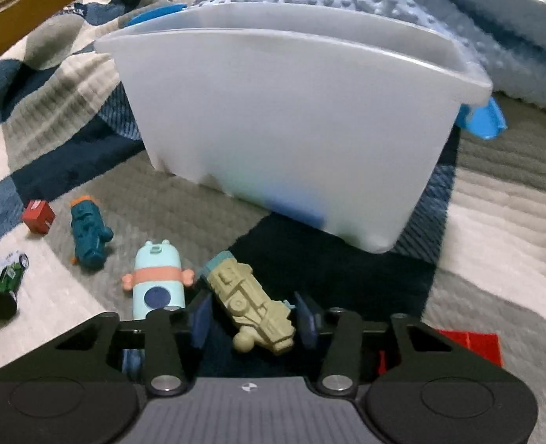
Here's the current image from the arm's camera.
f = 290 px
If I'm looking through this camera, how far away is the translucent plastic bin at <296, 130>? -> about 6.3 inches
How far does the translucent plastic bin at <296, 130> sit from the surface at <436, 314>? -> about 5.7 inches
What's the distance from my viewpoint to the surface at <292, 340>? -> about 5.4 inches
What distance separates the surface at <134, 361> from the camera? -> about 4.5 inches
